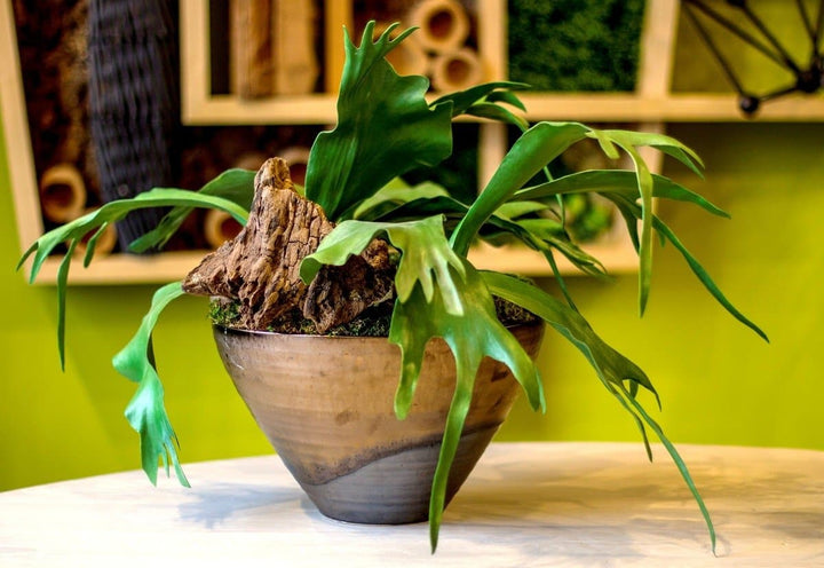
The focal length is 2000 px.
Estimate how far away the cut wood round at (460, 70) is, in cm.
318.3
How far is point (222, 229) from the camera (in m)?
3.265
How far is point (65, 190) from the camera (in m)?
3.223
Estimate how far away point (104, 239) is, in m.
3.216
